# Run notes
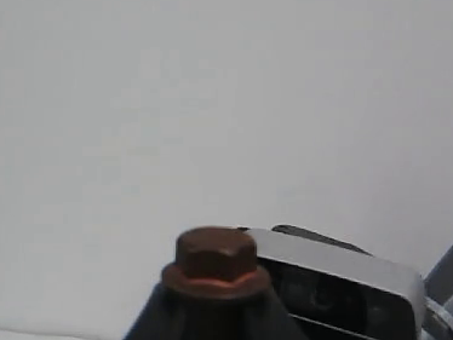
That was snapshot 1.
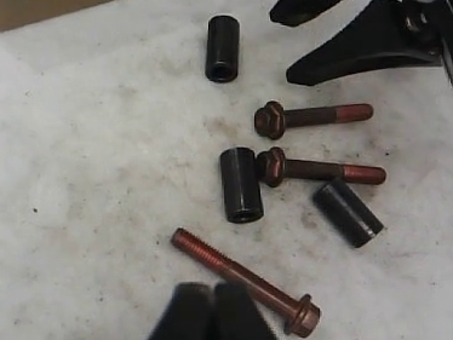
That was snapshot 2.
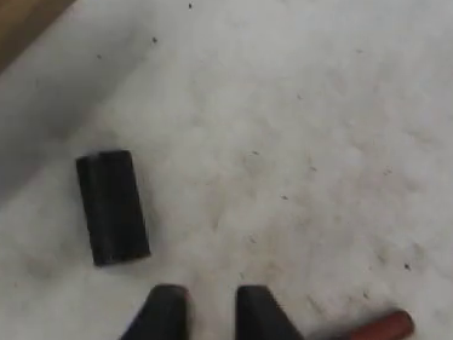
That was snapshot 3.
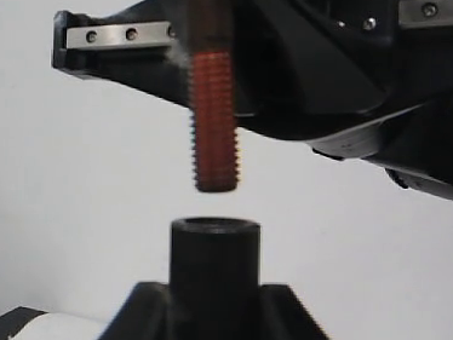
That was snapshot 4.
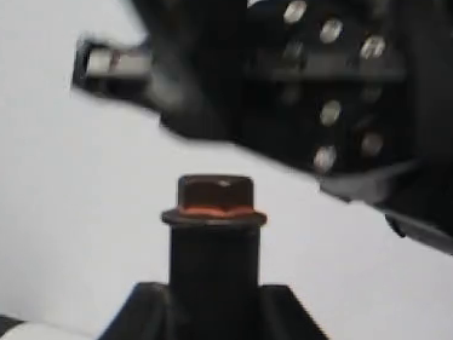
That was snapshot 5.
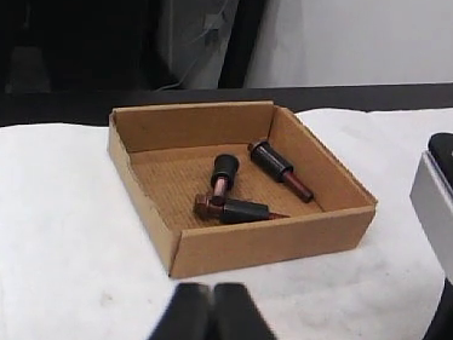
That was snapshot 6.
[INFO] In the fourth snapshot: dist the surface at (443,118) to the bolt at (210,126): 17.2 centimeters
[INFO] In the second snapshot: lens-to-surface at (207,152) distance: 30.1 centimeters
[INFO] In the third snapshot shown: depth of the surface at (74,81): 21.7 centimeters
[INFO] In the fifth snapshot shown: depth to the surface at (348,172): 18.1 centimeters
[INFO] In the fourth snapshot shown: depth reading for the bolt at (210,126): 11.3 centimeters
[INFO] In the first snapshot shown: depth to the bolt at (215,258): 10.4 centimeters
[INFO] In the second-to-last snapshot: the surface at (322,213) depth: 70.7 centimeters
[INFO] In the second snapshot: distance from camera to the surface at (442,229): 32.8 centimeters
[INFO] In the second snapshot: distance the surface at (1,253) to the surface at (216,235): 9.5 centimeters
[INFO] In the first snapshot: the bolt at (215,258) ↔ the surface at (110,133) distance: 57.9 centimeters
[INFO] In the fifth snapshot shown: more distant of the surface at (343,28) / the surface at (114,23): the surface at (114,23)
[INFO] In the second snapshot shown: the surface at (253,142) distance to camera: 31.3 centimeters
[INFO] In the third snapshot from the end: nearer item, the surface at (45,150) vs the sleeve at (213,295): the sleeve at (213,295)
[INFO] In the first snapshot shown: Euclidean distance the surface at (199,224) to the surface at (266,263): 48.2 centimeters
